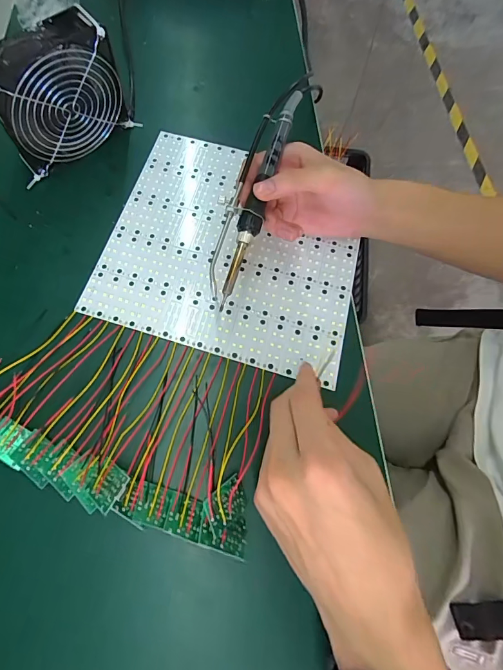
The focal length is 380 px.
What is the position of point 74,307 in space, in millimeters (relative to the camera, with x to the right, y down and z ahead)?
(-164, -27, 331)

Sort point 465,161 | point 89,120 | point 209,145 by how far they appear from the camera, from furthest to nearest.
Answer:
point 465,161
point 209,145
point 89,120

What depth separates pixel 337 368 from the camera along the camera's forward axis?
342 mm

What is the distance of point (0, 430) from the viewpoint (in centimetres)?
28.9

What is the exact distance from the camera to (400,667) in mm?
225

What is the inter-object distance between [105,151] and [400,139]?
1287 mm

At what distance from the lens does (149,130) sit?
40.1cm

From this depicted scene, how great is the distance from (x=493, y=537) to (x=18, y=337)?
45.5 centimetres

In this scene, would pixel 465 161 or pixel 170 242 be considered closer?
pixel 170 242

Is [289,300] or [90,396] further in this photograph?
[289,300]

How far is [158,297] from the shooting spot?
13.53 inches

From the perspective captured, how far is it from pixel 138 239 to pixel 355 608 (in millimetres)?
314

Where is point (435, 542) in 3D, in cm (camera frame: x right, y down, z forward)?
(15.7, 17.7, 39.3)

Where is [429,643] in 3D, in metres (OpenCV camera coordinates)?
(0.086, 0.151, 0.231)

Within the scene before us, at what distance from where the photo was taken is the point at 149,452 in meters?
0.297

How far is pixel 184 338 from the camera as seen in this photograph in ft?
1.101

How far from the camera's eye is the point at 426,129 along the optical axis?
139.8 cm

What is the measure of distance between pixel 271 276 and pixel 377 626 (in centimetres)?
24.8

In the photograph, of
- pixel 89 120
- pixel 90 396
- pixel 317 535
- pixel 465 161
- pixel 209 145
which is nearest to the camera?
pixel 317 535

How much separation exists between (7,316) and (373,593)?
1.097 ft

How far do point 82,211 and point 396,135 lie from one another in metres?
1.344

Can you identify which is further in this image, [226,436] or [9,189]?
[9,189]

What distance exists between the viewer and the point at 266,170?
308mm
